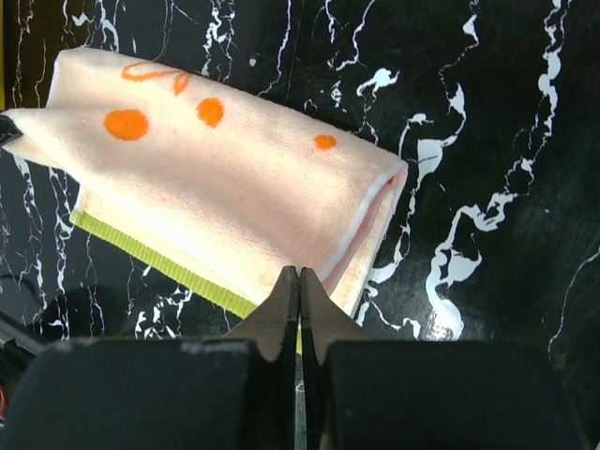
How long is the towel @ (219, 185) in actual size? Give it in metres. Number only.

0.249

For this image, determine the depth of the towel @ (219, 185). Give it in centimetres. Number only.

19.3

